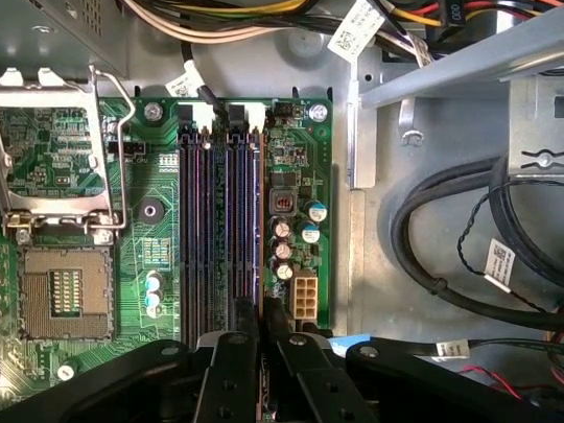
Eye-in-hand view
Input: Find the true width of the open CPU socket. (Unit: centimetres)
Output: 4.0 centimeters
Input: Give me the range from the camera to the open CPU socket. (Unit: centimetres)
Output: 18.2 centimeters
